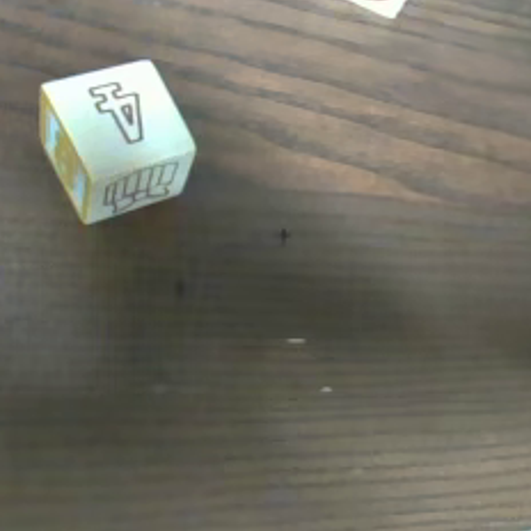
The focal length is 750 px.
width check, the yellow-faced cube @ column 120, row 145 vs 0.95 in: is it wider
Options: Yes | No
Yes
How much distance separates the camera from the yellow-faced cube @ column 120, row 145?
Options: 4.3 in | 7.5 in | 1.4 in | 2.4 in
7.5 in
